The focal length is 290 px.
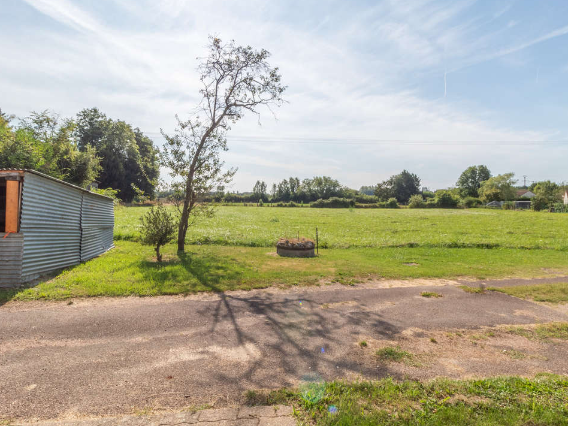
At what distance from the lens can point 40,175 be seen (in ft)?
27.0

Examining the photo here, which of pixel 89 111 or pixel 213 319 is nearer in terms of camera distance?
pixel 213 319

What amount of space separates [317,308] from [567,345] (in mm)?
4461

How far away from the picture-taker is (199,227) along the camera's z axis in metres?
24.4

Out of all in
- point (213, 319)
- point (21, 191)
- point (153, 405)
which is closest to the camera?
point (153, 405)

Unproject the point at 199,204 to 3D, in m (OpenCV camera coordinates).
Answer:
(-4.54, -0.48, 14.83)

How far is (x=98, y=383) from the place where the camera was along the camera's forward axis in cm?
364

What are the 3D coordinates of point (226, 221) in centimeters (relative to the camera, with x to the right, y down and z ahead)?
(-630, 96, 3060)

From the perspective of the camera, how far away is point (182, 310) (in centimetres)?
656

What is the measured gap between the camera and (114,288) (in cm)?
768

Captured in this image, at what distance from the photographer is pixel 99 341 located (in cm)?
482

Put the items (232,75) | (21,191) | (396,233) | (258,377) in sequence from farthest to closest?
(396,233) > (232,75) > (21,191) > (258,377)

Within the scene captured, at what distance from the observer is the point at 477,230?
2780 cm

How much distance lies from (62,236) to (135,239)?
856cm

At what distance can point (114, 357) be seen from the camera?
4.30 meters

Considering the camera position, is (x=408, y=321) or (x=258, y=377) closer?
(x=258, y=377)

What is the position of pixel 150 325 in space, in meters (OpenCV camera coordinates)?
(-2.69, 2.25, 5.60)

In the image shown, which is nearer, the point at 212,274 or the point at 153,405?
the point at 153,405

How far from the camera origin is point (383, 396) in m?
3.62

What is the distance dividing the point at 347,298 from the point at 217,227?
18.6m

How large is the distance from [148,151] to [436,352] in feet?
210

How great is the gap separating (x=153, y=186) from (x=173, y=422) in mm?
13629

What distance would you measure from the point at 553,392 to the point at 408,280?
6475mm
